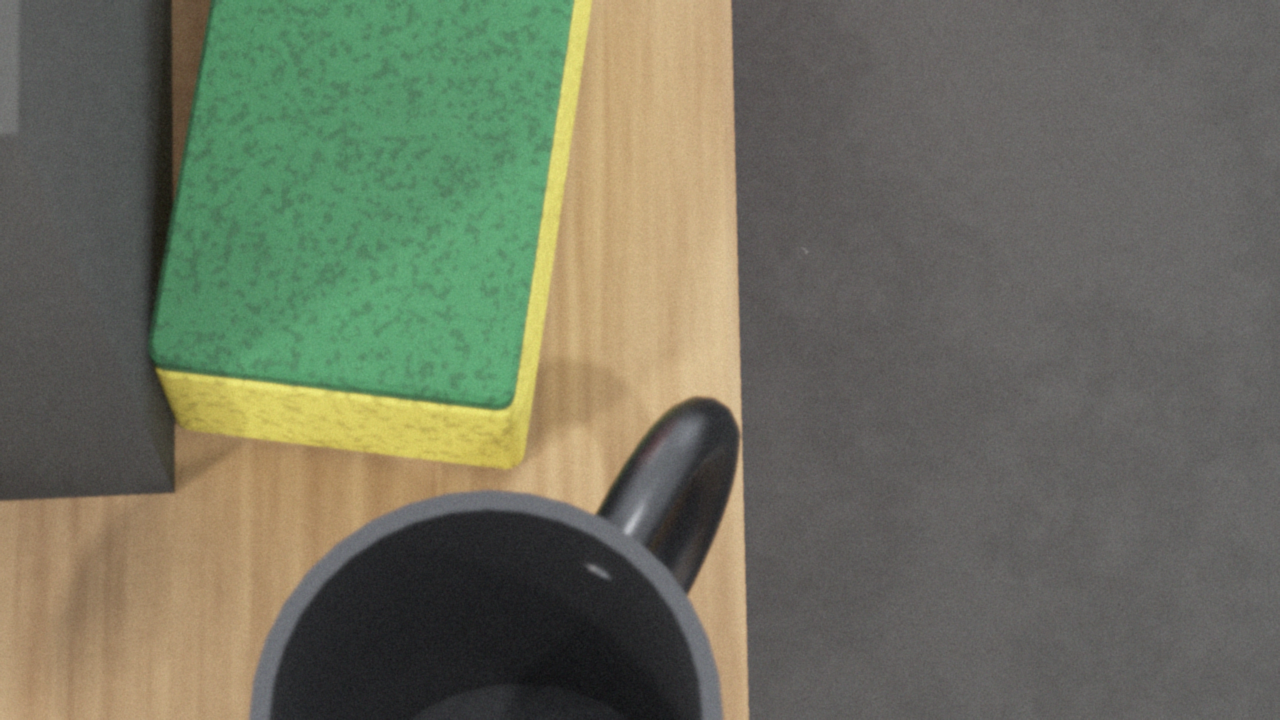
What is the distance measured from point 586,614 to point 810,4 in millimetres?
979

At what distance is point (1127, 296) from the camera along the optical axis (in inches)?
60.83

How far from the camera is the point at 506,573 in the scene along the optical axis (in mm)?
616

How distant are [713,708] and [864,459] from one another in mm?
955

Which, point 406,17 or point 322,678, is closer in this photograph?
point 322,678

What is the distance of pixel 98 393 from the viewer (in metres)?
0.646

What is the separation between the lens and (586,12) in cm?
71.8

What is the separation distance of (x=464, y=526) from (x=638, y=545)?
0.028 m

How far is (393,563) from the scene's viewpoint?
59.7cm

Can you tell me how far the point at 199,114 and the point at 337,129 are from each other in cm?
2.4

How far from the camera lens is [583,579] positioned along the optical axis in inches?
23.96

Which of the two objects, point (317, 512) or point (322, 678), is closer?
point (322, 678)

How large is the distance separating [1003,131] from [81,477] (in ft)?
3.014

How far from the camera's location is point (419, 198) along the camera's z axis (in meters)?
0.675

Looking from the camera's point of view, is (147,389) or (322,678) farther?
(147,389)

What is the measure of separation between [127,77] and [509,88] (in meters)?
0.067

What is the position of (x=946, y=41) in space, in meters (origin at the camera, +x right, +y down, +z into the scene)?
(0.123, -0.128, 1.581)

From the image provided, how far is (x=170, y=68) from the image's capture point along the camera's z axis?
72.3cm

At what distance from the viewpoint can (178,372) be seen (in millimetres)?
670

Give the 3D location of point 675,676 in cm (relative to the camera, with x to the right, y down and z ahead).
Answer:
(0.6, 4.9, 61.4)

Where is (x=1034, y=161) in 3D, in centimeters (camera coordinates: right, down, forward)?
(15.6, -7.9, 156.4)
